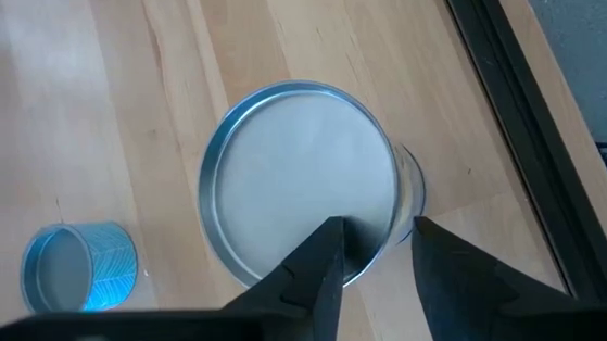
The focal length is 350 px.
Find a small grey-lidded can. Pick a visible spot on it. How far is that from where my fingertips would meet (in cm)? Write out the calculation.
Where the fingertips would meet: at (381, 233), depth: about 10.9 cm
Small grey-lidded can: at (80, 256), depth: about 22.5 cm
Ahead = object depth - fingertip depth = 22.5 - 10.9 = 11.6 cm
Right of the fingertips: about -18.2 cm
Down from the fingertips: about 3.5 cm
Total distance = sqrt(ahead^2 + right^2 + down^2) = sqrt(11.6^2 + (-18.2)^2 + 3.5^2) = 21.9 cm
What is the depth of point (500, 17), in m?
0.167
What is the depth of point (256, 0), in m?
0.224
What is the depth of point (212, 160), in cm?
11.9
